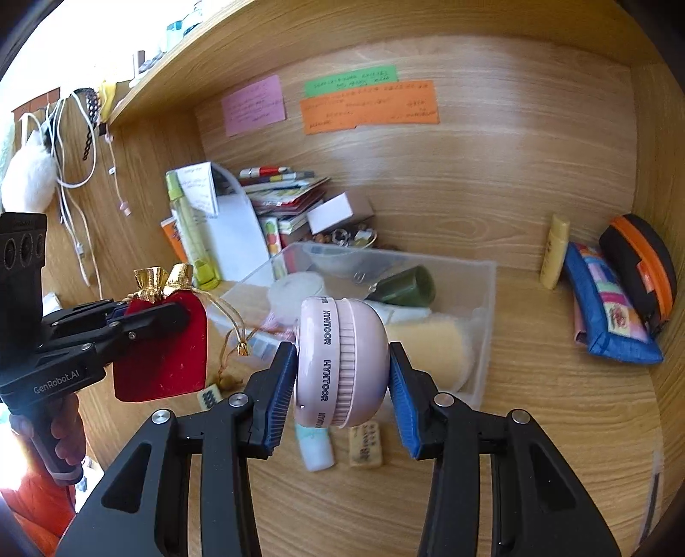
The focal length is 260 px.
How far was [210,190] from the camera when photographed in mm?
283

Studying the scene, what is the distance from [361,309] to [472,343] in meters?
0.120

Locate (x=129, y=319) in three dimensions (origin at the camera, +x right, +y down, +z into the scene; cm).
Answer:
(-12.1, 2.0, 11.7)

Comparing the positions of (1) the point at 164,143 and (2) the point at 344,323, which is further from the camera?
(1) the point at 164,143

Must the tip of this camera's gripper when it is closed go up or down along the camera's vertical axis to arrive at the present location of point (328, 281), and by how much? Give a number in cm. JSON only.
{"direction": "up", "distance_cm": 4.1}

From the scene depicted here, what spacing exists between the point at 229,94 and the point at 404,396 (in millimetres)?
541

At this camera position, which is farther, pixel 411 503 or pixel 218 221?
pixel 218 221

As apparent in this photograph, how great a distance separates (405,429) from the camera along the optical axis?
2.88 inches

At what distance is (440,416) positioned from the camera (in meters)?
0.068

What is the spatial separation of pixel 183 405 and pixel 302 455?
153mm

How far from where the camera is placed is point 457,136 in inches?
11.22

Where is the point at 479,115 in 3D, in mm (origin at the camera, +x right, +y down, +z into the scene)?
(183, -218, 254)

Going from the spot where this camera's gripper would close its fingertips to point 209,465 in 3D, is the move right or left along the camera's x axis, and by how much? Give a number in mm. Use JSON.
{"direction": "left", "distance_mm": 31}

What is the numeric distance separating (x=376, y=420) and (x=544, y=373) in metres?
0.174

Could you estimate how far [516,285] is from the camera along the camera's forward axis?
0.312 metres

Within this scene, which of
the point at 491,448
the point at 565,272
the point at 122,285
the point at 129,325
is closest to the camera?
the point at 491,448

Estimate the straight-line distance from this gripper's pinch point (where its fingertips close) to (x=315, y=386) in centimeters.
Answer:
4.0

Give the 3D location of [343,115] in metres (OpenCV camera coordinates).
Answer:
(0.008, -0.249, 0.334)

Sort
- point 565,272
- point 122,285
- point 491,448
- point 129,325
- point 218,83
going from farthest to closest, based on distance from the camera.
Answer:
point 122,285 > point 218,83 > point 565,272 > point 129,325 > point 491,448

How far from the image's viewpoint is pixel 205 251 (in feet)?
1.372

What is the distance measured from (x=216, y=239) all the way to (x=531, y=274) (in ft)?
1.684

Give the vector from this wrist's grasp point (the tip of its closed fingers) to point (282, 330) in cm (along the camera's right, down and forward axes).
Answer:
(-6.1, 1.2, 14.9)

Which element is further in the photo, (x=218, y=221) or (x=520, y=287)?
(x=218, y=221)

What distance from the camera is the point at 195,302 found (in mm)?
148

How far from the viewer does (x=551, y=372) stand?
0.623ft

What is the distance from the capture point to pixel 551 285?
28.1 centimetres

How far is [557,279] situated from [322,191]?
0.381 m
